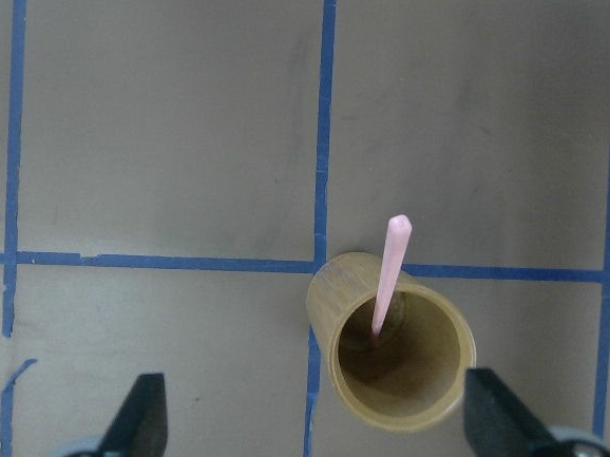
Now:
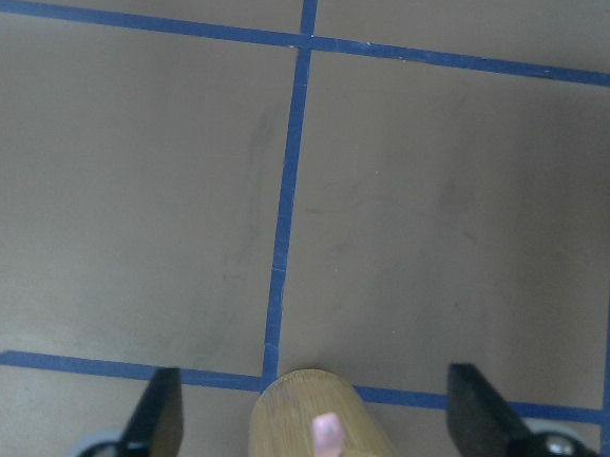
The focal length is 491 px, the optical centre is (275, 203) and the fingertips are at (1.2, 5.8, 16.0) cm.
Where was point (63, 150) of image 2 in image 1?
[128, 82]
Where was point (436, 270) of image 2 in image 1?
[457, 162]
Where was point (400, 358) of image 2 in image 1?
[429, 238]
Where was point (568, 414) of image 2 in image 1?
[573, 275]
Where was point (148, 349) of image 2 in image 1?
[217, 245]
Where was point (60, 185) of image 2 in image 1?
[129, 112]
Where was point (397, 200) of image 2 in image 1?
[420, 103]
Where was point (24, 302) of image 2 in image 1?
[111, 214]
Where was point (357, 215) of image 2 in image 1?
[386, 119]
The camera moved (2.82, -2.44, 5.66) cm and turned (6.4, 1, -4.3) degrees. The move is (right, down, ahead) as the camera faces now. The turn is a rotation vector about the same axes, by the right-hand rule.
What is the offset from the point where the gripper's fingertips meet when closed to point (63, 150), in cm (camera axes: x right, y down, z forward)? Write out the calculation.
Same point in image 1: (128, 82)
Lens distortion: small
With the camera's turn undone = (128, 82) rotated by (-6.4, -1, 4.3) degrees = (129, 128)
Shift in x = 129 - 63 = 66 px
Pixels from centre = 129 - 275 = -146 px
Depth = (focal length × move right - pixels from centre × move ahead) / shift = (491 × 2.82 - (-146) × 5.66) / 66 = (1384.62 - (-826.36)) / 66 = 2210.98 / 66 = 33.5 cm
Right of the camera = (x - centre x) × depth / focal length = (63 - 275) × 33.5 / 491 = -14.5 cm
Down from the camera = (y - centre y) × depth / focal length = (150 - 203) × 33.5 / 491 = -3.6 cm
From the fingertips = (right, down, depth) - fingertips = (-14.5, -3.6, 33.5) - (1.2, 5.8, 16.0) = (-15.7, -9.4, 17.5) cm
Between the fingers? no
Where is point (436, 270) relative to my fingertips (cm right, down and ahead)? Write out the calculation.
Same point in image 1: (457, 162)
Lens distortion: small
With the camera's turn undone = (457, 162) rotated by (-6.4, -1, 4.3) degrees = (448, 230)
Shift in y = 230 - 270 = -40 px
Pixels from centre = 230 - 203 = 27 px
Depth = (focal length × move down - pixels from centre × move ahead) / shift = (491 × (-2.44) - 27 × 5.66) / (-40) = (-1198.04 - 152.82) / (-40) = -1350.86 / (-40) = 33.8 cm
Right of the camera = (x - centre x) × depth / focal length = (436 - 275) × 33.8 / 491 = 11.1 cm
Down from the camera = (y - centre y) × depth / focal length = (270 - 203) × 33.8 / 491 = 4.6 cm
From the fingertips = (right, down, depth) - fingertips = (11.1, 4.6, 33.8) - (1.2, 5.8, 16.0) = (9.9, -1.2, 17.8) cm
Between the fingers? no
